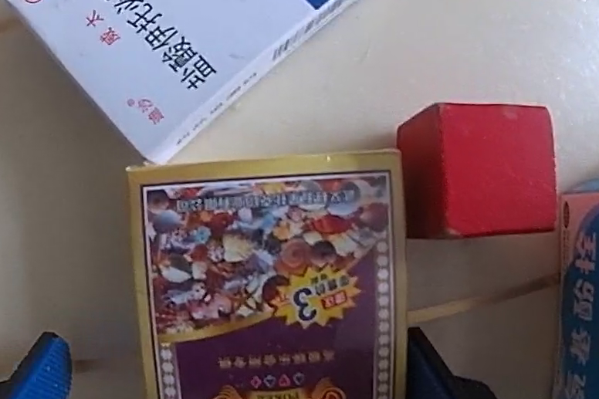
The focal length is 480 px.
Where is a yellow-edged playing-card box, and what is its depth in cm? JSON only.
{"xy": [274, 327], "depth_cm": 9.9}
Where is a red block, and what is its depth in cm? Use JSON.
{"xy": [482, 164], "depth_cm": 8.9}
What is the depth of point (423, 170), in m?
0.100
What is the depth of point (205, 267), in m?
0.099
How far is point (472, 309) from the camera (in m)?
0.120
